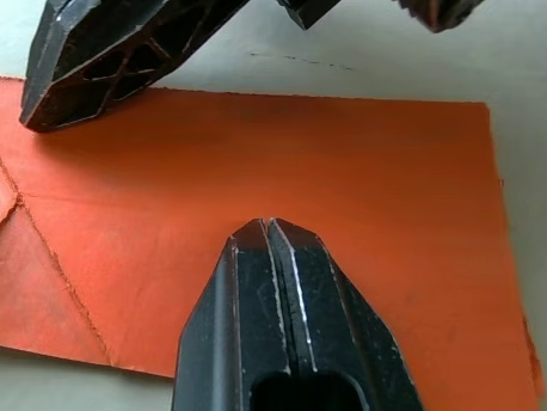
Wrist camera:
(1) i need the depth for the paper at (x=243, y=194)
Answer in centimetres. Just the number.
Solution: 11
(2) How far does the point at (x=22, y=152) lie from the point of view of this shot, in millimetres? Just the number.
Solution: 109
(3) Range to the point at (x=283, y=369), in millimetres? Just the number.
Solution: 58
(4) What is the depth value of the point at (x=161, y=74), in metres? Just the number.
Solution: 0.11
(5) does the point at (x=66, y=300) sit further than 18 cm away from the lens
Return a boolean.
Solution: False
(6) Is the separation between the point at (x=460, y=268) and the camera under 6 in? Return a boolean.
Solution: True
